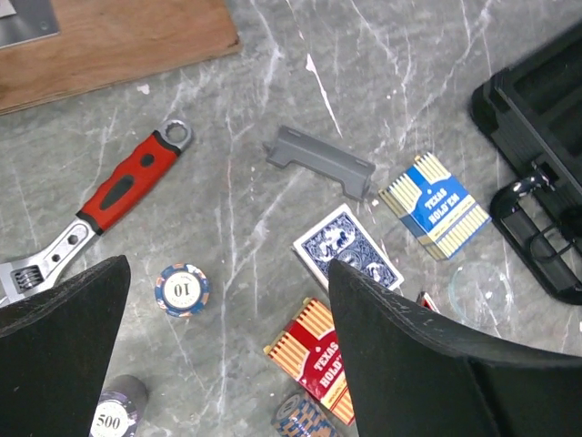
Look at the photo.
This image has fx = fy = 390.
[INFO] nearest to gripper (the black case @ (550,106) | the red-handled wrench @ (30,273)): the red-handled wrench
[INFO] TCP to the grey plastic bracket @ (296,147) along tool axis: 0.222 meters
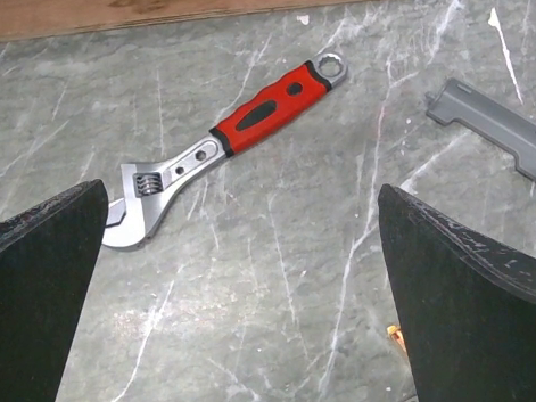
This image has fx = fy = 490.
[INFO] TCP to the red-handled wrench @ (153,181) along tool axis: 0.141 meters
